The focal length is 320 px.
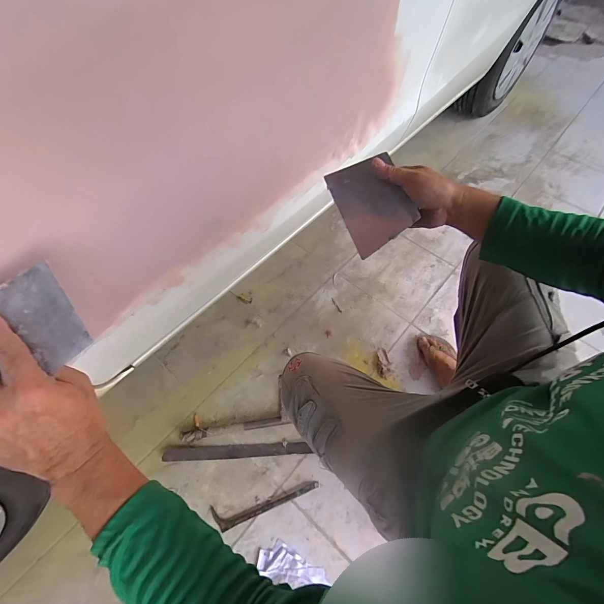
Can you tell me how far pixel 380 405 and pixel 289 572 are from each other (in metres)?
0.446

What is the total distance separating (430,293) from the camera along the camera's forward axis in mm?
1103

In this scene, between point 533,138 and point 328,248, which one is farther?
point 533,138

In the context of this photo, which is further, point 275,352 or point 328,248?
point 328,248

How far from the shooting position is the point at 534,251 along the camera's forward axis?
0.443 m

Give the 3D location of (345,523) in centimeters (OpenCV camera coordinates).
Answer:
(10.3, 51.9, 75.6)

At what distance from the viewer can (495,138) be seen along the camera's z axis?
1.554 metres

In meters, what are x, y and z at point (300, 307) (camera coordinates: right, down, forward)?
(-0.004, 0.019, 1.056)

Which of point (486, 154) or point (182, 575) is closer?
point (182, 575)

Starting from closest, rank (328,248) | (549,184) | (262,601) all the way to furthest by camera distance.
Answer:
(262,601) < (328,248) < (549,184)

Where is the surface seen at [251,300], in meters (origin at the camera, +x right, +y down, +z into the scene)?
(-0.172, -0.006, 1.099)

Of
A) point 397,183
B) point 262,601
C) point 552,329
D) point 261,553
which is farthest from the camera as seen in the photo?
point 261,553

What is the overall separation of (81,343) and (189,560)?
0.736 ft

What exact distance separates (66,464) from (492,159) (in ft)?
5.877

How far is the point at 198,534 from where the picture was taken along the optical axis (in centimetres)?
30.3

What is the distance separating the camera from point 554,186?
55.93 inches

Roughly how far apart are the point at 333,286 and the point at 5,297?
0.891m

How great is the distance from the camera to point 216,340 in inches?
41.38

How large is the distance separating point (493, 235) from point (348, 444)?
0.404 metres

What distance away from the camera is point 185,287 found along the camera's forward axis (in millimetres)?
605

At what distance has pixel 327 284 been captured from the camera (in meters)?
1.114

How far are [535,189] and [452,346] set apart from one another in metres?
0.928

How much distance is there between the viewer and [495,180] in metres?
1.419
